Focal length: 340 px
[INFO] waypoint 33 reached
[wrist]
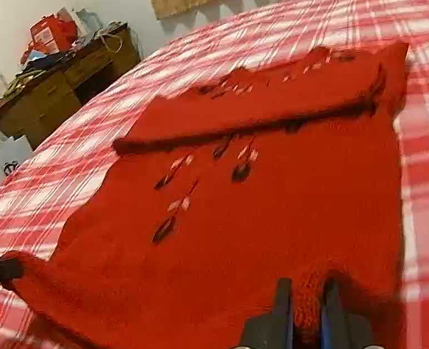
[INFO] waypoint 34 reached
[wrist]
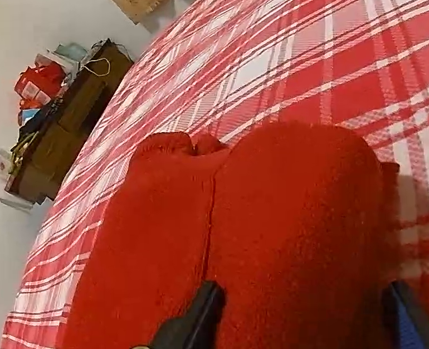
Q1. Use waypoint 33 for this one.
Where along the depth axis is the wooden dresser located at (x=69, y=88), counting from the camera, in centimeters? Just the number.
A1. 206.3

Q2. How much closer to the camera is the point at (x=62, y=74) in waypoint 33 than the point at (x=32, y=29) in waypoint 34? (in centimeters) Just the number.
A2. 44.1

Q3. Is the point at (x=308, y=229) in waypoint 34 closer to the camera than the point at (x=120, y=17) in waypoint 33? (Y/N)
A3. Y.

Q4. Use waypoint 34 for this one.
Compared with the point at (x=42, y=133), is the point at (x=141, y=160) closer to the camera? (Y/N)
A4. Y.

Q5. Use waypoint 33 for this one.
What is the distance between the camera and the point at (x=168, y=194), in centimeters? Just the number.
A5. 34.5

